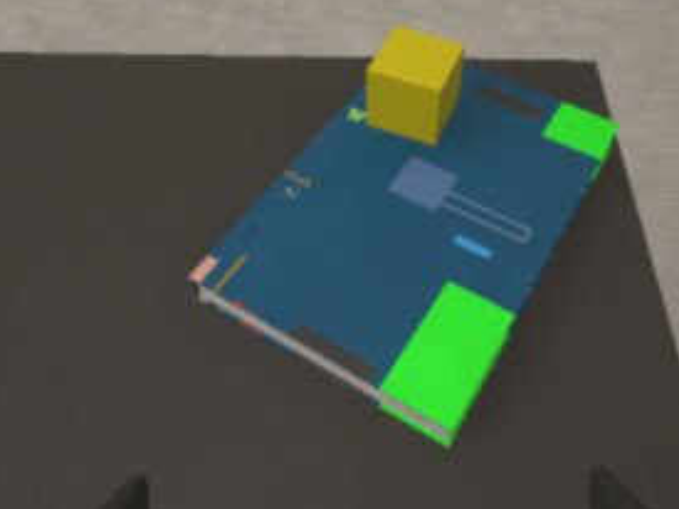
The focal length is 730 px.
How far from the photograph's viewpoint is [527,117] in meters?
0.37

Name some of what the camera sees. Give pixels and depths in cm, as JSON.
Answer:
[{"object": "block", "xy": [413, 85], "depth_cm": 33.2}, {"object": "book", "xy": [411, 245], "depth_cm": 32.5}]

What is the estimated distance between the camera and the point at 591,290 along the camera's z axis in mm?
329

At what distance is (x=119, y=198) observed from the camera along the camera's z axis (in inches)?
14.47

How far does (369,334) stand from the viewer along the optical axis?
0.30 metres

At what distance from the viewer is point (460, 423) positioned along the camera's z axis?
0.30 meters

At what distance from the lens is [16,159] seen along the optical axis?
385 mm

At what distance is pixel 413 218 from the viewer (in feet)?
1.09
